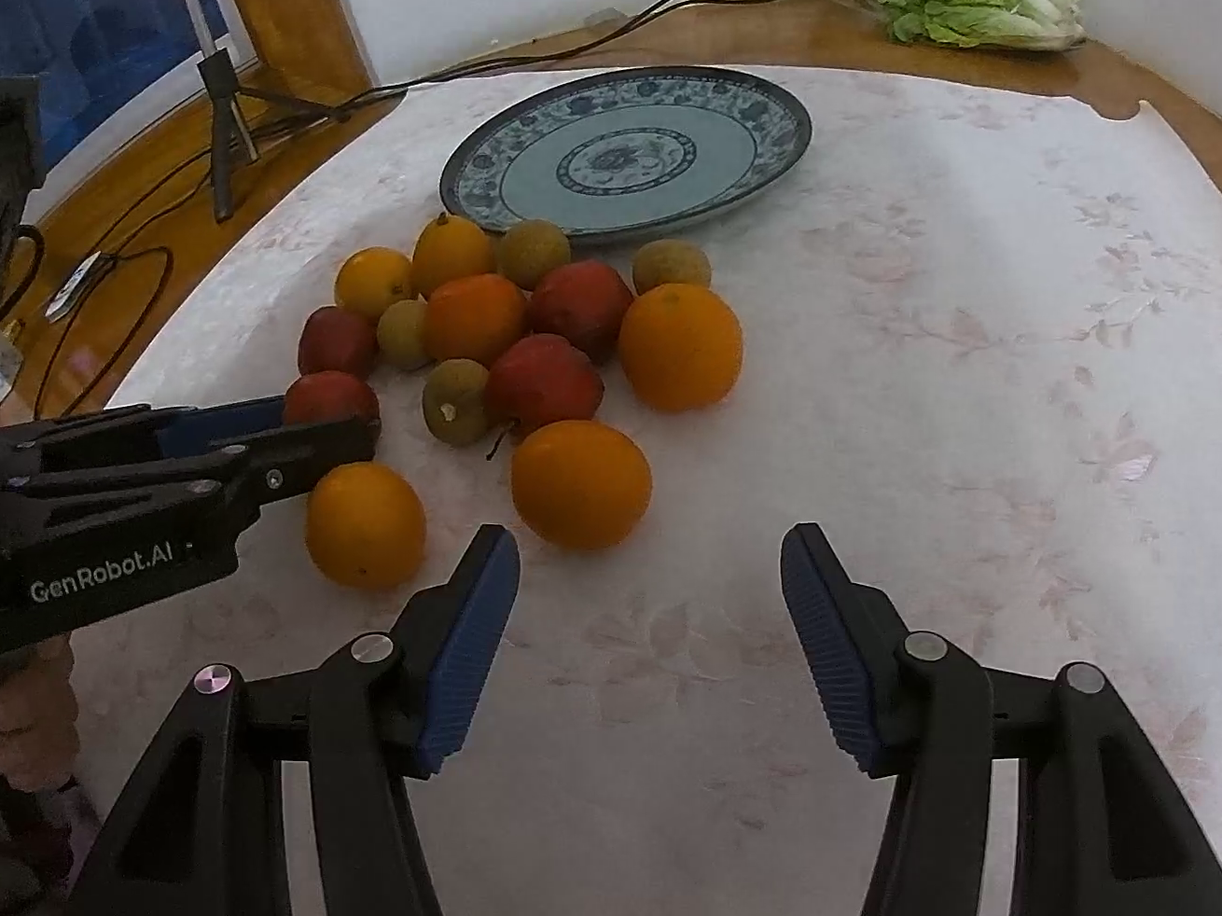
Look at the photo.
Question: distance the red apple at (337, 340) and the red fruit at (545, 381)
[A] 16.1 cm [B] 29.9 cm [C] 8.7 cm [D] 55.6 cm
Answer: [C]

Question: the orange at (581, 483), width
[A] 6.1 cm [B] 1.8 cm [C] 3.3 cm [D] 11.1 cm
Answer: [C]

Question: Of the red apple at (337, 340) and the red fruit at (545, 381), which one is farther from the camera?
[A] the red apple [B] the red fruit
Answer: [A]

